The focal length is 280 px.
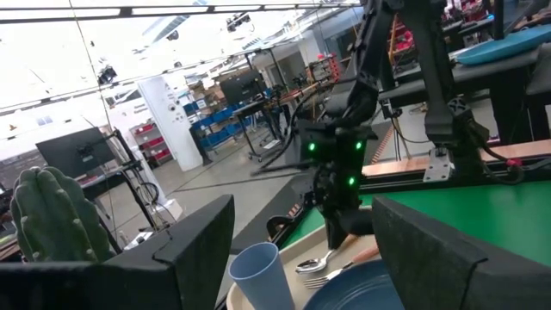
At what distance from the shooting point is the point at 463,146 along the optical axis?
1.934 feet

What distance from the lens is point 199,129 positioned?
518.4cm

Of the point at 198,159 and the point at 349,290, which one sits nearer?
the point at 349,290

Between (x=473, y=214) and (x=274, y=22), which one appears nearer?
(x=473, y=214)

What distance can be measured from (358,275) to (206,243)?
0.47 meters

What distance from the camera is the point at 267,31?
5233mm

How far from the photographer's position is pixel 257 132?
5.19 m

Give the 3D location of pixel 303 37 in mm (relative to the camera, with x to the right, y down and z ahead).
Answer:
(474, -2233, 5163)

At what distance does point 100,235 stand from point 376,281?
1.354ft

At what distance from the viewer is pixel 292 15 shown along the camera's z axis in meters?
5.12

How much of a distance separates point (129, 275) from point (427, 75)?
620 mm

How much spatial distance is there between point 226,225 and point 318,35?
555.0cm

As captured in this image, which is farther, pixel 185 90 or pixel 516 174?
pixel 185 90

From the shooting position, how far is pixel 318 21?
506.7 centimetres

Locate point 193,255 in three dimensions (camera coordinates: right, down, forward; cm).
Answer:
(-2.1, 2.4, 6.8)

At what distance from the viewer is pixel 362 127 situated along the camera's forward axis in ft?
1.49

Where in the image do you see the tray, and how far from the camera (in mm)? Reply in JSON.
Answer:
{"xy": [293, 253], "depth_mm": 612}

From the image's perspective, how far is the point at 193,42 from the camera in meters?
5.21
